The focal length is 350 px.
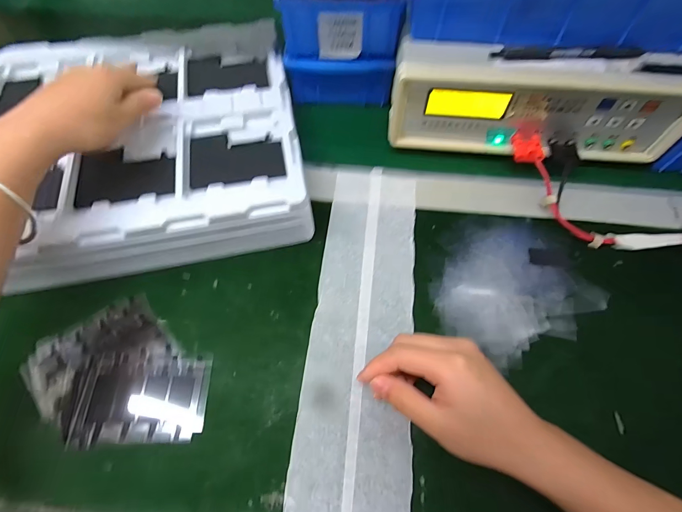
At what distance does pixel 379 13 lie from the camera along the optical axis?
35.6 cm

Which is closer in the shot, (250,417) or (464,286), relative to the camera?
(250,417)

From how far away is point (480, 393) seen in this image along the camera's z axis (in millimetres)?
215

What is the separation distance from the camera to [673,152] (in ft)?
1.177

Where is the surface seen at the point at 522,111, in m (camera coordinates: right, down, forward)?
(0.178, -0.142, 0.348)

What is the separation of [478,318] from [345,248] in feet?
0.460

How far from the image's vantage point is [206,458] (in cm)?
26.9

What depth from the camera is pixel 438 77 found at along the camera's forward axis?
33.1 cm

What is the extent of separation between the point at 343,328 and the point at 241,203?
0.142m

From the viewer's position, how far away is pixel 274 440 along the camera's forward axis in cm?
27.5

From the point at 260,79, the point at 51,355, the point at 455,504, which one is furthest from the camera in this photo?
the point at 260,79

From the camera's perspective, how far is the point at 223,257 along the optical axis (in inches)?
13.65

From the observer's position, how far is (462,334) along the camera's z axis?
1.017ft

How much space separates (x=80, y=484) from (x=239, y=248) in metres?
0.215

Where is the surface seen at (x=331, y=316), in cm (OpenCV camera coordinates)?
(-0.9, 5.5, 32.2)

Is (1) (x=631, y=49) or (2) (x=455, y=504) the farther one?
(1) (x=631, y=49)

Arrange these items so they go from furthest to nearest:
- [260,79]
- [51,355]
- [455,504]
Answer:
[260,79] → [51,355] → [455,504]

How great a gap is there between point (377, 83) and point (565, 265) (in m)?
0.286

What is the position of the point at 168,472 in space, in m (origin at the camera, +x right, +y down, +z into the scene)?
(-0.128, 0.161, 0.264)

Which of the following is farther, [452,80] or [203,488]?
[452,80]

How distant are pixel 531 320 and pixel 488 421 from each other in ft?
0.445

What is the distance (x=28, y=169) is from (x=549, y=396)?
428mm

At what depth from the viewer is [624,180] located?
1.309 feet
